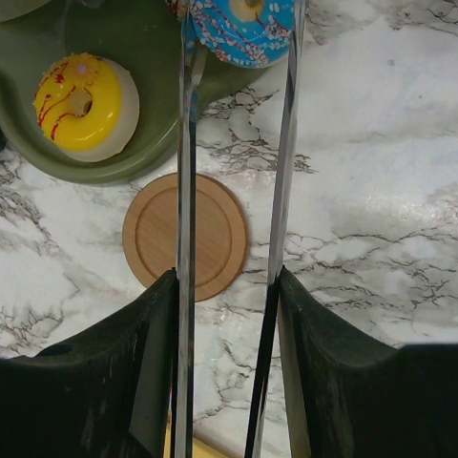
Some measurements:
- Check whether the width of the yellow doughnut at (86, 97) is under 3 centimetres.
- no
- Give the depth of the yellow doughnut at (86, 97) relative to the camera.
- Estimated at 23.4 centimetres.
